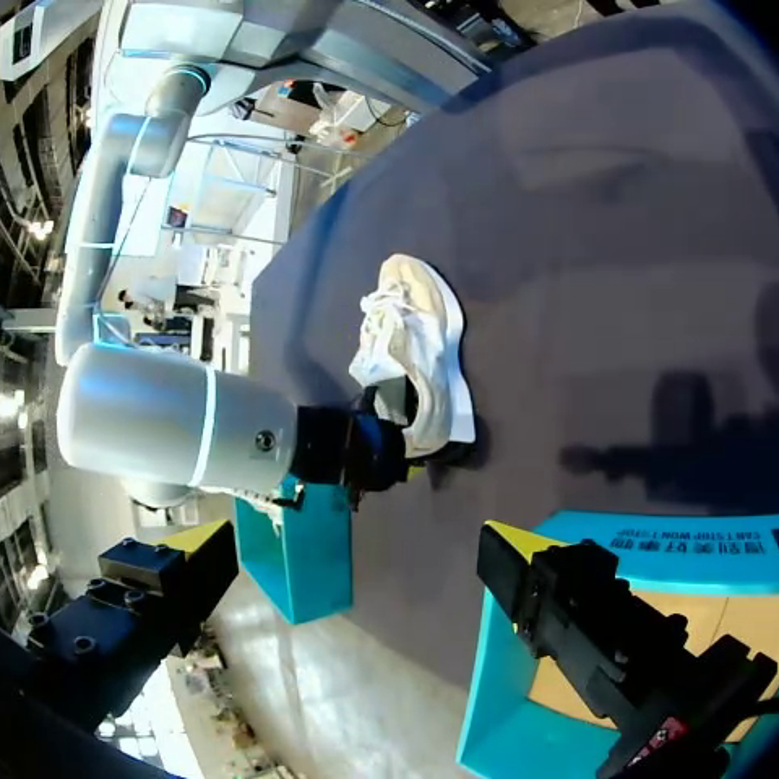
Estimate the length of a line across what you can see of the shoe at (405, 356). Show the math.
Actual span ≈ 13.8 cm
Endpoints: (351, 362), (458, 351)
Apparent span = √((458 - 351)² + (362 - 351)²) = 108 px
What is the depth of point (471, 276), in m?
0.413
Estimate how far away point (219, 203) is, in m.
3.585
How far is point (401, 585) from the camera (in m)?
0.512
